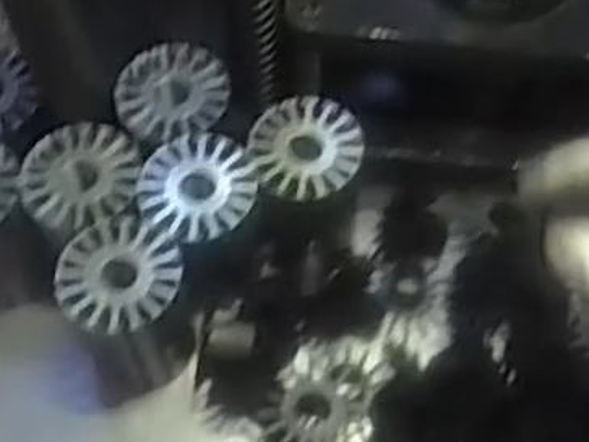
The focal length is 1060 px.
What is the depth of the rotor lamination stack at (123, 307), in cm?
49.7
